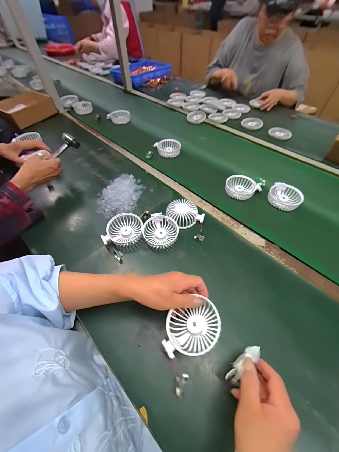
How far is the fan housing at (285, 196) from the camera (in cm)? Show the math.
Edge pixels: (267, 196), (304, 196)
Physical size ≈ 11.0 cm
Size in pixels = 304 - 267 = 37 px
Focal length ≈ 180 px
Depth = focal length * physical size / size in pixels = 180 * 11.0 / 37 = 53.5 cm
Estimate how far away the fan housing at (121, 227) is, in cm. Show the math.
Edge pixels: (100, 235), (141, 235)
Physical size ≈ 10.6 cm
Size in pixels = 141 - 100 = 41 px
Depth = focal length * physical size / size in pixels = 180 * 10.6 / 41 = 46.5 cm
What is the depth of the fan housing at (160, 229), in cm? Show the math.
Edge pixels: (142, 231), (179, 231)
Physical size ≈ 9.5 cm
Size in pixels = 179 - 142 = 37 px
Depth = focal length * physical size / size in pixels = 180 * 9.5 / 37 = 46.2 cm
